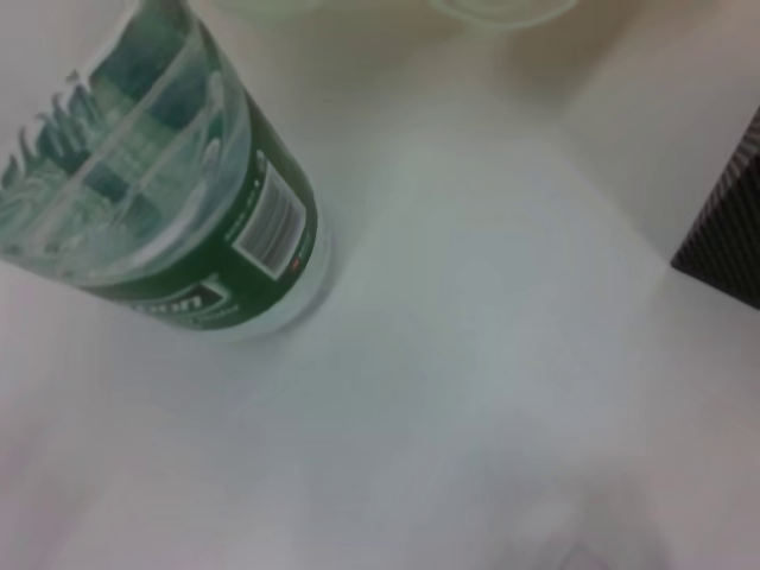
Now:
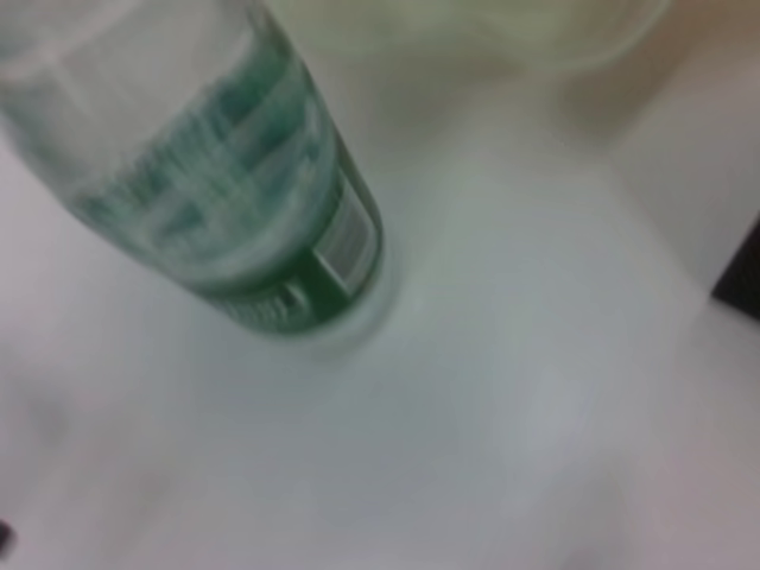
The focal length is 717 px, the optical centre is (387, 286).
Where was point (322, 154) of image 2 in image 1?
[234, 134]
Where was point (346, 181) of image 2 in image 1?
[267, 163]
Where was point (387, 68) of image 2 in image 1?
[316, 24]
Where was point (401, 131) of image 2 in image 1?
[334, 95]
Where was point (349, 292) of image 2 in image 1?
[276, 279]
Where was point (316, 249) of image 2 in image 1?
[233, 240]
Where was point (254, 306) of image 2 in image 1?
[168, 305]
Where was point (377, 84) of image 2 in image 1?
[305, 43]
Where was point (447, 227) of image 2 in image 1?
[385, 201]
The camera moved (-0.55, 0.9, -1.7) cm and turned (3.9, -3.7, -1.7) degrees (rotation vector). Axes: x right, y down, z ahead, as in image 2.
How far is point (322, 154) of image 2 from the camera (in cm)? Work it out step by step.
In image 1: (234, 134)
Lens distortion: small
Corrected for the turn = (234, 134) rotated by (-3.9, 3.7, 1.7) degrees = (287, 182)
Parallax in x = 287 - 322 = -35 px
Pixels from centre = 287 - 387 = -100 px
Depth = (focal length × move right - pixels from centre × move ahead) / parallax = (717 × (-0.55) - (-100) × (-1.7)) / (-35) = (-394.35 - 170) / (-35) = -564.35 / (-35) = 16.1 cm
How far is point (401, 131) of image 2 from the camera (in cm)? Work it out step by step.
In image 1: (334, 95)
Lens distortion: small
Corrected for the turn = (334, 95) rotated by (-3.9, 3.7, 1.7) degrees = (386, 146)
Parallax in x = 386 - 401 = -15 px
Pixels from centre = 386 - 387 = -1 px
Depth = (focal length × move right - pixels from centre × move ahead) / parallax = (717 × (-0.55) - (-1) × (-1.7)) / (-15) = (-394.35 - 1.7) / (-15) = -396.05 / (-15) = 26.4 cm
